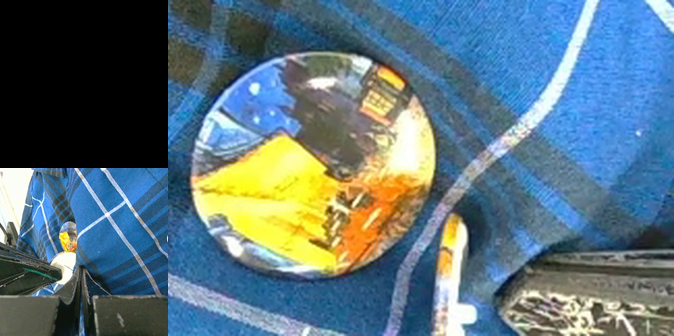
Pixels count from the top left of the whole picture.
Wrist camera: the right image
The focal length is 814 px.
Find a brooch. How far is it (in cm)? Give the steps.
Position in the image: (314, 163)
Opposite edges: (191, 164), (436, 164)
Apparent span = 436 − 191 = 245 px
Physical span ≈ 4.3 cm
Depth = focal length × physical span / apparent span = 814 × 4.3 / 245 = 14.3 cm
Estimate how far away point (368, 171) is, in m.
0.145
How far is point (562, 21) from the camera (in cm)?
14.0
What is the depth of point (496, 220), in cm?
15.4
